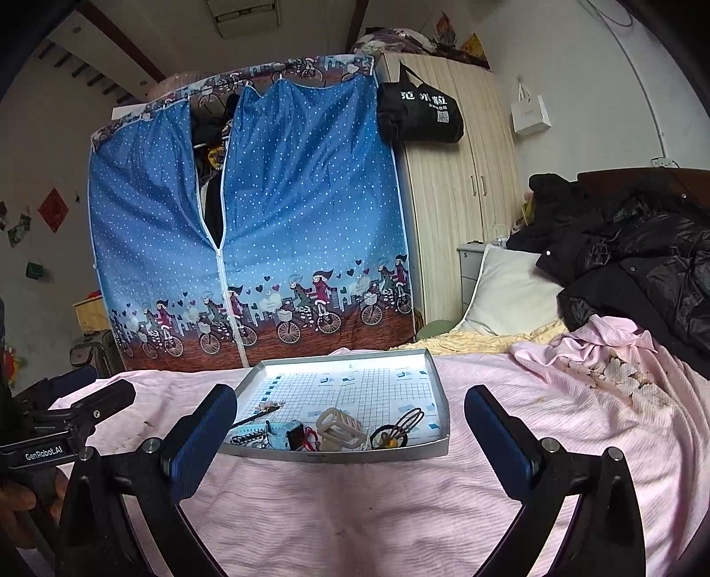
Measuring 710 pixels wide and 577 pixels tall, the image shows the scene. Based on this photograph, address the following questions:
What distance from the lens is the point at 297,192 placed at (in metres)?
1.014

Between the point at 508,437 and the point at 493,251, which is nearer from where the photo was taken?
the point at 508,437

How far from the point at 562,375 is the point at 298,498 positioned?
43.4 cm

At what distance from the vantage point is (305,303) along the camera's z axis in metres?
1.096

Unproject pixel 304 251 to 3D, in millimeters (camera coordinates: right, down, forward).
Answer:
(-181, -227, 1044)

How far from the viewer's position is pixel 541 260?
0.603m

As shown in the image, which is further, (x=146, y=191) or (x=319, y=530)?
(x=146, y=191)

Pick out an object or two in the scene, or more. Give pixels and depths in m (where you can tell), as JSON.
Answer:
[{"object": "pink flower", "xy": [268, 406], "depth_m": 0.439}, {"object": "light blue watch", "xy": [278, 433]}, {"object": "grey metal tray", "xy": [439, 400], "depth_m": 0.385}]

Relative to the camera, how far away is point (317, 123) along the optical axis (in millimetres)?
924

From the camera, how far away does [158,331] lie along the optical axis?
3.419ft

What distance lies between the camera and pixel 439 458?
29.2cm

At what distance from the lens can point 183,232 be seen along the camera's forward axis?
0.975 meters

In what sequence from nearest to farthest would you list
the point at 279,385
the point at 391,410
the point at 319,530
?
the point at 319,530 → the point at 391,410 → the point at 279,385

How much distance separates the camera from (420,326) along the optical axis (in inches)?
50.51

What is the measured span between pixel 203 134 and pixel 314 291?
90.6 cm

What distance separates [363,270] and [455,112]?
82.0cm

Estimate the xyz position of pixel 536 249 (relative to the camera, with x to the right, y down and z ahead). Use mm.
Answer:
(616, -198, 739)

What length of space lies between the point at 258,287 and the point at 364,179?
1.998 ft
